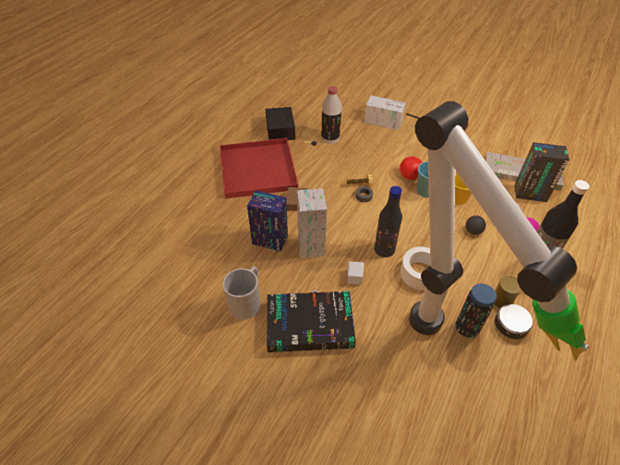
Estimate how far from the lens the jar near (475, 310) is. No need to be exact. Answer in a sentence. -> Its depth is about 110 centimetres.
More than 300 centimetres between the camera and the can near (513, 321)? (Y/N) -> N
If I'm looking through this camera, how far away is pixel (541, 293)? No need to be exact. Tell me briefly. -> Somewhere near 76 centimetres.
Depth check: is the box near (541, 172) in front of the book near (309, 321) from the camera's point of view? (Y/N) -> N
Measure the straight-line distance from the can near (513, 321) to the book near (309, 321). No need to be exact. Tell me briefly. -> 50 centimetres
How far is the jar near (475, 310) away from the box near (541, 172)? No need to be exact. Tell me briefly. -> Looks like 56 centimetres.
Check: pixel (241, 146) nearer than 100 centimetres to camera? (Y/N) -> N
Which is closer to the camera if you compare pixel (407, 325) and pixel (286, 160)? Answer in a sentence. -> Pretty sure it's pixel (407, 325).
